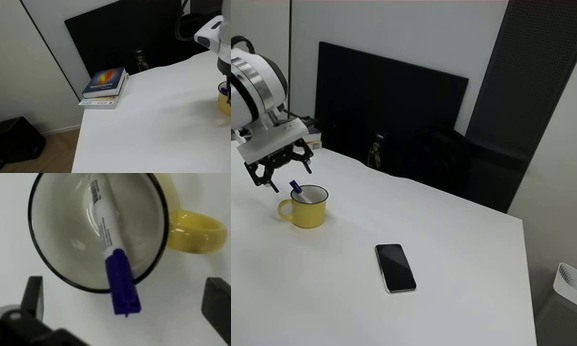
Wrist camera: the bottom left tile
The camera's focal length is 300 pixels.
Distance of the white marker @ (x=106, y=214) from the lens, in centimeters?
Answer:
I'd estimate 22.3 centimeters.
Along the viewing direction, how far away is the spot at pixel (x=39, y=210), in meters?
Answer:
Its depth is about 0.208 meters.
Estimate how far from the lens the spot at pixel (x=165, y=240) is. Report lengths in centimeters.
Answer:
Its depth is about 18.2 centimeters.
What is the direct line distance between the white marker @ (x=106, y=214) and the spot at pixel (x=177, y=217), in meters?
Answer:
0.057 meters
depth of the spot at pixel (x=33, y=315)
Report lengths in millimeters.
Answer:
That's 121 millimeters.
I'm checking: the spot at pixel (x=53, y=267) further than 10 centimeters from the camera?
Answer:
Yep.
